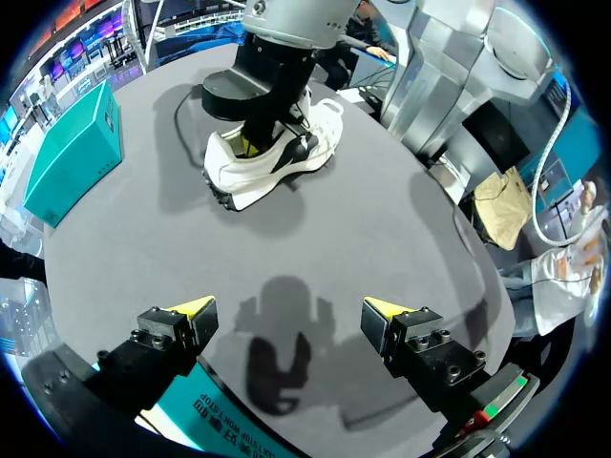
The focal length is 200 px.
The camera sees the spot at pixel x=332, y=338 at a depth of 26 cm.
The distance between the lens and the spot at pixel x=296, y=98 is 20 cm.
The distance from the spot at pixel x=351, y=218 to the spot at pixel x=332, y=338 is 20 cm.
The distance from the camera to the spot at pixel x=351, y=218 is 34 cm.
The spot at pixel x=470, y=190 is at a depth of 84 cm.
